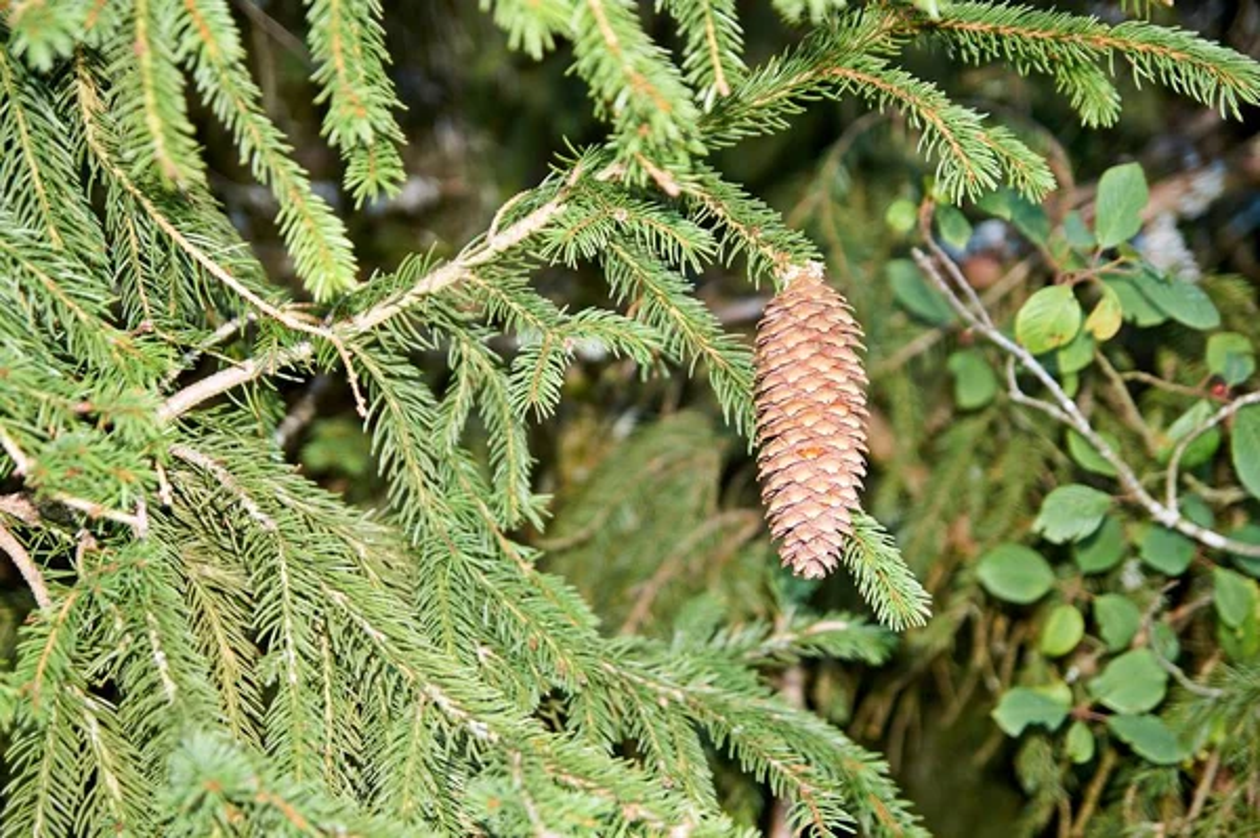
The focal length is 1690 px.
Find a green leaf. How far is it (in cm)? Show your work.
Location: (1120, 204)
Edge pixels: (1107, 246), (1130, 164)
Size in pixels = sqrt((1130 - 1107)^2 + (246 - 164)^2) = 85 px
Physical size: about 4.2 cm
Distance from the camera = focal length * physical size / size in pixels = 1690 * 4.2 / 85 = 83.5 cm
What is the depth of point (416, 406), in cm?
70.8
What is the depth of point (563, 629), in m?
0.711
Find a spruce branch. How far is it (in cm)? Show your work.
Location: (372, 313)
Edge pixels: (162, 419), (574, 179)
Size in pixels = sqrt((574 - 162)^2 + (419 - 179)^2) = 477 px
Physical size: about 19.1 cm
Distance from the camera = focal length * physical size / size in pixels = 1690 * 19.1 / 477 = 67.7 cm
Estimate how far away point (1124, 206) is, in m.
0.841
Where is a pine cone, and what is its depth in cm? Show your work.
Location: (811, 419)
Edge pixels: (807, 267), (811, 574)
Size in pixels = sqrt((811 - 807)^2 + (574 - 267)^2) = 307 px
Physical size: about 12.0 cm
Distance from the camera = focal length * physical size / size in pixels = 1690 * 12.0 / 307 = 66.1 cm
